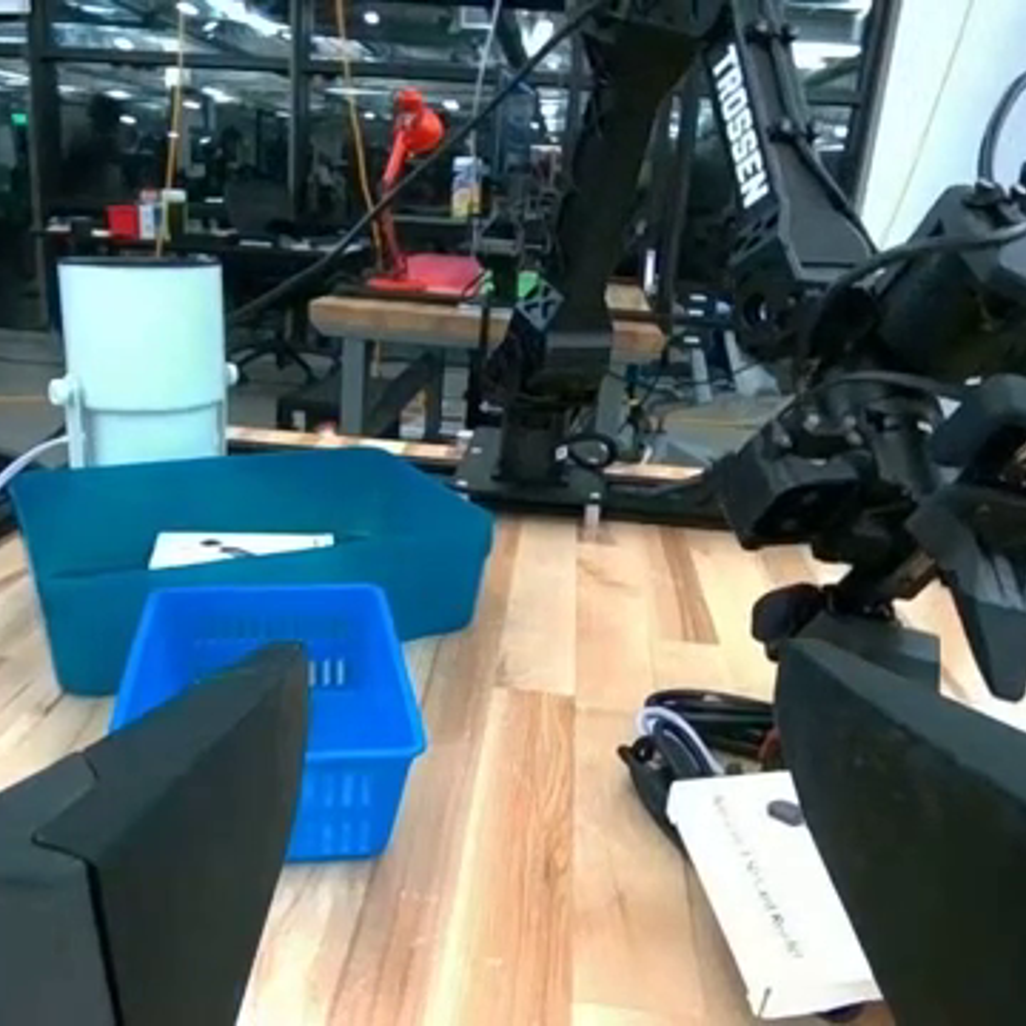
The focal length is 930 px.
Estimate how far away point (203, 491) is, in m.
0.63
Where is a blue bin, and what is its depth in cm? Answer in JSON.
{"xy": [312, 494], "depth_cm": 66.8}
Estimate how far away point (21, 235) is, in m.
4.51
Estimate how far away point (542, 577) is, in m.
0.65
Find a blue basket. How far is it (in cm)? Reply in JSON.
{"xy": [206, 625], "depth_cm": 45.4}
